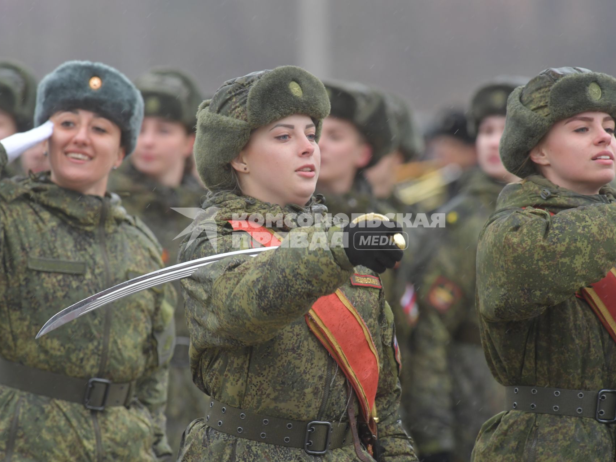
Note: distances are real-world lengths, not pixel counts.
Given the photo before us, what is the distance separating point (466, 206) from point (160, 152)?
2.63m

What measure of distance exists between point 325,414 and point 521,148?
5.56ft

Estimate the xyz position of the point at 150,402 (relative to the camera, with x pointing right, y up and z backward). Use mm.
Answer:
(-859, -933, -10851)

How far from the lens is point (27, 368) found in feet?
32.2

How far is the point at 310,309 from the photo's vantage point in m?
7.58

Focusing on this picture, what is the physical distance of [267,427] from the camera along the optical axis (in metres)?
7.50

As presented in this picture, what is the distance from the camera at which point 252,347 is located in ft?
24.7

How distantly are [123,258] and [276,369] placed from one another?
317 cm

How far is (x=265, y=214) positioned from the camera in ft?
25.6

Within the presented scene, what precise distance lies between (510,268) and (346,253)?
5.13 ft

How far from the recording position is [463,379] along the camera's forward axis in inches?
624

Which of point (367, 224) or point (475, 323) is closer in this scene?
point (367, 224)

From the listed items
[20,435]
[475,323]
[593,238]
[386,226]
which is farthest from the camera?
[475,323]

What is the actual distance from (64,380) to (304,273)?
3582mm

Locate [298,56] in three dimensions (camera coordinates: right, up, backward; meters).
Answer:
(-0.17, 3.35, -38.19)

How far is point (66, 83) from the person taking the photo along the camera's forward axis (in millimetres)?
10671

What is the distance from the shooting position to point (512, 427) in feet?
27.5

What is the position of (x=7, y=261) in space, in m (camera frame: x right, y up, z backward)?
(-1.51, -0.15, -9.97)

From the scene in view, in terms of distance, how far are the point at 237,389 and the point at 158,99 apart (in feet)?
30.8

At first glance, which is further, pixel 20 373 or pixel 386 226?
pixel 20 373

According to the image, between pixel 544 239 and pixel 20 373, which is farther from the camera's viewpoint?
pixel 20 373

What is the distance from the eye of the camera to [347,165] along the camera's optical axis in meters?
15.9

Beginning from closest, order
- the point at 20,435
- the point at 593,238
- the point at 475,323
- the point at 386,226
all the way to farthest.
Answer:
the point at 386,226 < the point at 593,238 < the point at 20,435 < the point at 475,323
